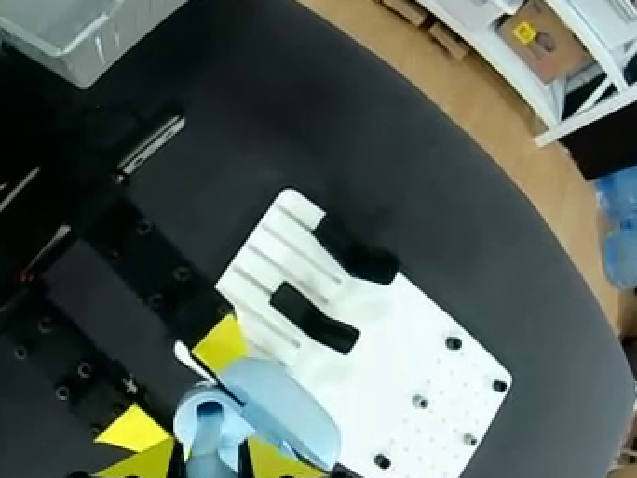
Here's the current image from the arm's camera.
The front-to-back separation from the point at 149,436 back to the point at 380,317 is 0.210 m.
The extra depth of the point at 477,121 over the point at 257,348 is 1.155 m.
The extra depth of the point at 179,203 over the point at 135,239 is 0.174 m.
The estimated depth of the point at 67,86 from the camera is 0.278 m.
